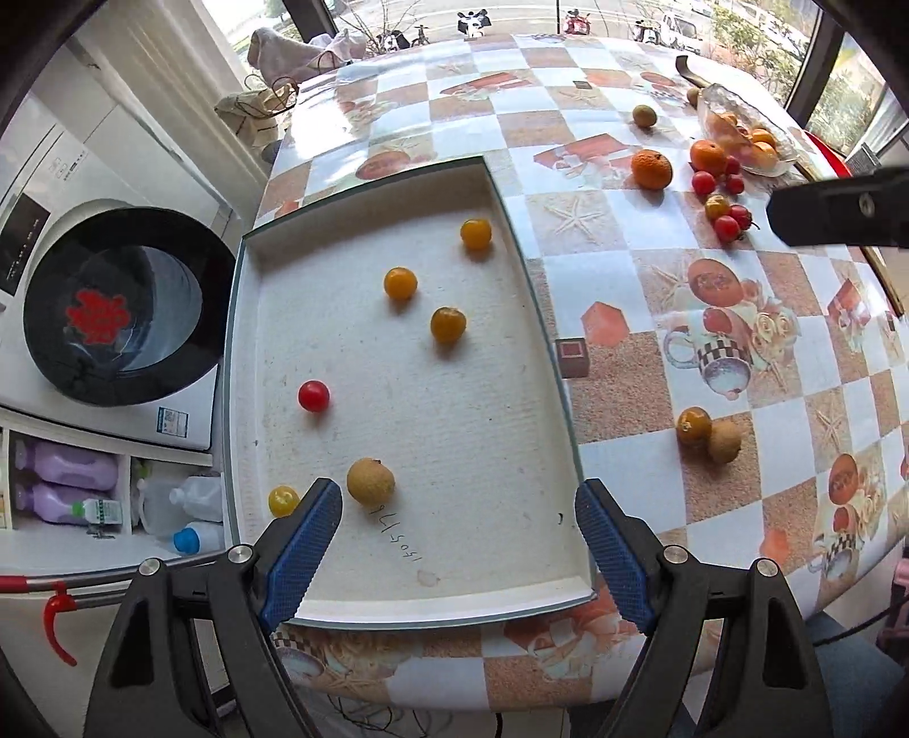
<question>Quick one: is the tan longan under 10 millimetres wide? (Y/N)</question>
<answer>N</answer>
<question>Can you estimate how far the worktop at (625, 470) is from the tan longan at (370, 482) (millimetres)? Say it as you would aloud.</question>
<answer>One hundred forty-six millimetres</answer>
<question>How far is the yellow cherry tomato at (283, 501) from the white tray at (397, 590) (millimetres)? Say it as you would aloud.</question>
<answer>Eighty-nine millimetres</answer>
